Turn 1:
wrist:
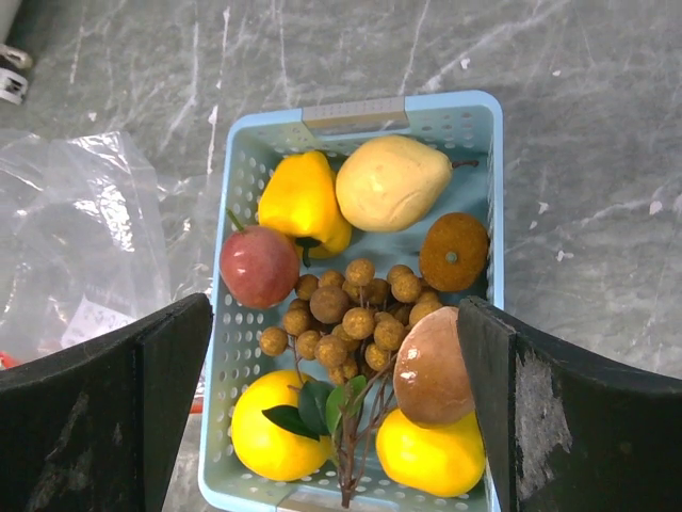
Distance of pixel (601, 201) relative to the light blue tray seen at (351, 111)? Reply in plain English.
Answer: About 21 centimeters, straight-line.
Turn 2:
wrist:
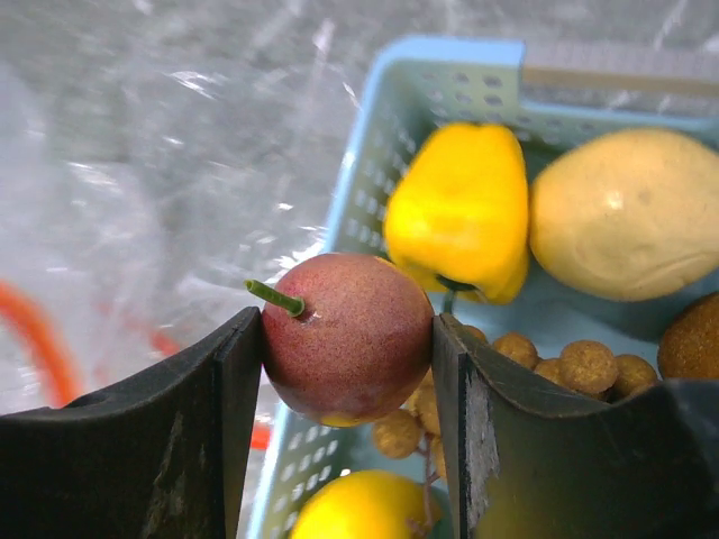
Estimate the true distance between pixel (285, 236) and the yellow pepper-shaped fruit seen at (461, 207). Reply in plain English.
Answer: Approximately 14 centimeters.
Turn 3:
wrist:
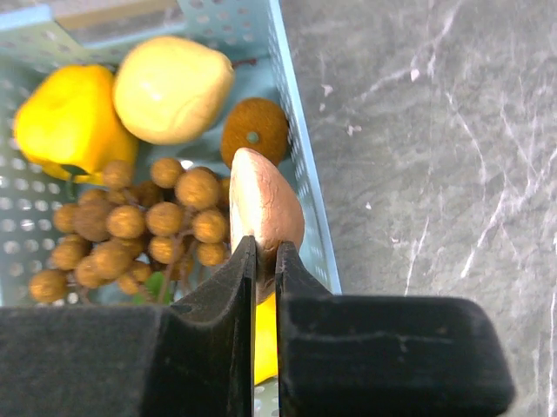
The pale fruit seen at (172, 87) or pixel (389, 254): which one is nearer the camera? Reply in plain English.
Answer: The pale fruit seen at (172, 87) is the nearer one.
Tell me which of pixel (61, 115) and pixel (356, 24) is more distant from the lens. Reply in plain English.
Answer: The farther one is pixel (356, 24).
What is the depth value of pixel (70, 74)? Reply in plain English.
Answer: That's 25 centimeters.
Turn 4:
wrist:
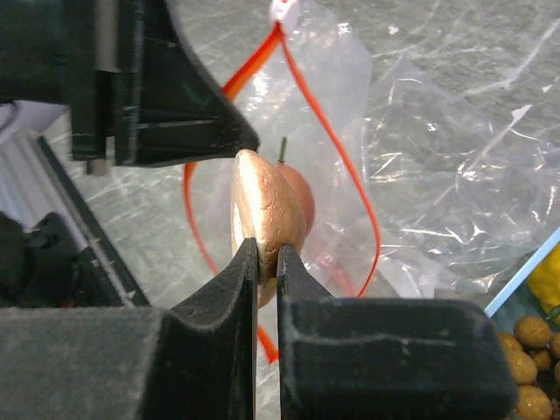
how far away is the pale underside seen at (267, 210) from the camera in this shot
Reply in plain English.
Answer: 14 centimeters from the camera.
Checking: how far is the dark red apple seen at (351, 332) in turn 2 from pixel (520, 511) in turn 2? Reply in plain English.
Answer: Estimated: 7 centimeters.
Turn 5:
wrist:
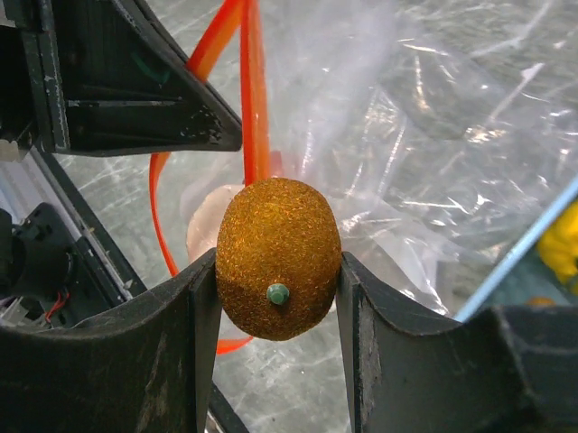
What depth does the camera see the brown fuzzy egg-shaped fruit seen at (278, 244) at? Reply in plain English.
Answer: Estimated at 11 centimeters.
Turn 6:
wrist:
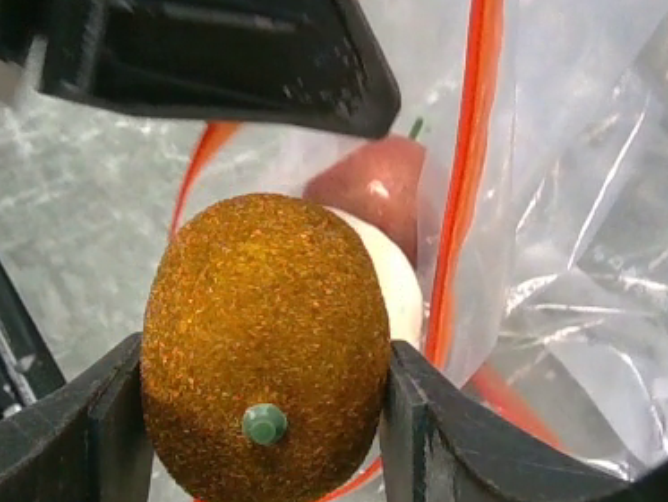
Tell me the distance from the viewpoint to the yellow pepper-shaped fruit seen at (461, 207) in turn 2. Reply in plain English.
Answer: Around 19 centimeters.
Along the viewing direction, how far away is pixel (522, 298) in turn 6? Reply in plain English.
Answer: 33 centimeters from the camera.
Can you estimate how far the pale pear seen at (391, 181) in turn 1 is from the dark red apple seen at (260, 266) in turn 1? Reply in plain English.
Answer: That's roughly 11 centimeters.
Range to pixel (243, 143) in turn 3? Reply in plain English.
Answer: I'd say 23 centimeters.
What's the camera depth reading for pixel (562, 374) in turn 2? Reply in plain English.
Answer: Looks like 18 centimeters.
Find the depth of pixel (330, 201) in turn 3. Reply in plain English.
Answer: Somewhere near 29 centimeters.
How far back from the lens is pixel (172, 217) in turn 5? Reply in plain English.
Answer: It's roughly 40 centimeters from the lens.
